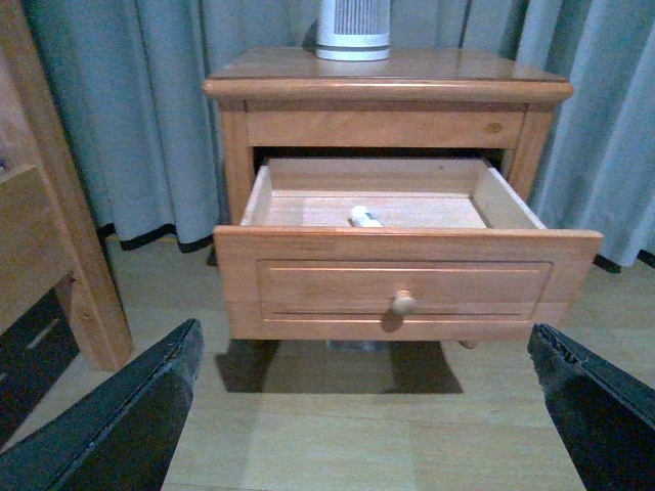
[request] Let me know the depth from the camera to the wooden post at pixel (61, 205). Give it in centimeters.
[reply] About 54.7 centimetres.
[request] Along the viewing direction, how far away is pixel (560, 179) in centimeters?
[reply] Roughly 96.2 centimetres.
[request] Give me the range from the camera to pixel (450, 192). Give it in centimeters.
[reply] Approximately 66.2 centimetres.
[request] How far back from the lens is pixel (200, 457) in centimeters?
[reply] Close to 61.0 centimetres.
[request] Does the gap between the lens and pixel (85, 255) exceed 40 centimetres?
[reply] Yep
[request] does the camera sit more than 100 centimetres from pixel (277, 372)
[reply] Nope
